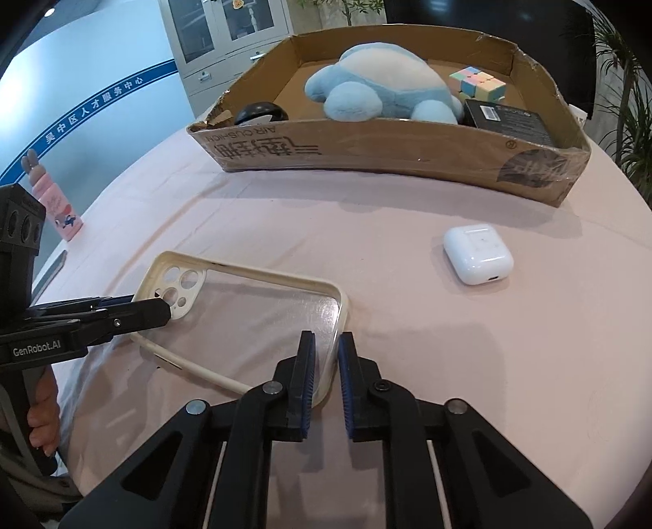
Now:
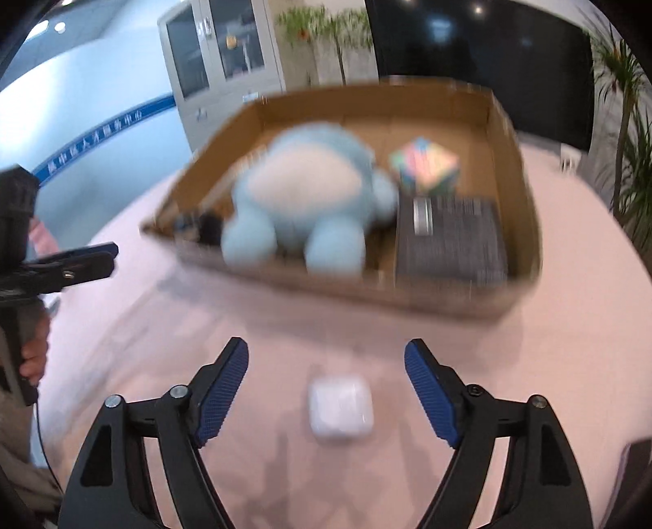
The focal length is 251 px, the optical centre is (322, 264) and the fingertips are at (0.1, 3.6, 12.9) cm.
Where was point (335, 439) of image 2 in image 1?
[482, 283]
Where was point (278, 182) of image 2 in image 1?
[378, 65]
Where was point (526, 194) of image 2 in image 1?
[562, 104]
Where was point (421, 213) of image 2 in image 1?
[487, 109]
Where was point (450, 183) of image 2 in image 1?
[499, 97]
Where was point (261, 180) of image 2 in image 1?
[356, 62]
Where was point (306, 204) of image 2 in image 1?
[405, 82]
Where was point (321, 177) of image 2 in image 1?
[412, 66]
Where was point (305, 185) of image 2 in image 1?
[401, 69]
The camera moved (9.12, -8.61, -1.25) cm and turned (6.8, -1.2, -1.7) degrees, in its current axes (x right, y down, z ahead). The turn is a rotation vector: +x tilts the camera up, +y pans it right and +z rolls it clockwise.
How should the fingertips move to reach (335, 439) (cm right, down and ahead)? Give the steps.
Same point in image 1: (482, 283)
Lens distortion: too large to triangulate
Depth ≈ 14.2 cm
Right of the camera ≈ 0.9 cm
Down from the camera ≈ 12.0 cm
From the fingertips = (right, down, depth) − fingertips = (0.9, 12.0, 14.2) − (0.1, 3.6, 12.9) = (0.8, 8.4, 1.3) cm
If I closed now, would that point be between the fingertips? no
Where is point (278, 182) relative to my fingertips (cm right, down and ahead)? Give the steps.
Same point in image 1: (378, 65)
Lens distortion: too large to triangulate
Depth ≈ 19.5 cm
Right of the camera ≈ -3.7 cm
Down from the camera ≈ -6.7 cm
From the fingertips = (right, down, depth) − fingertips = (-3.7, -6.7, 19.5) − (0.1, 3.6, 12.9) = (-3.8, -10.3, 6.6) cm
If I closed now, would that point be between the fingertips? no
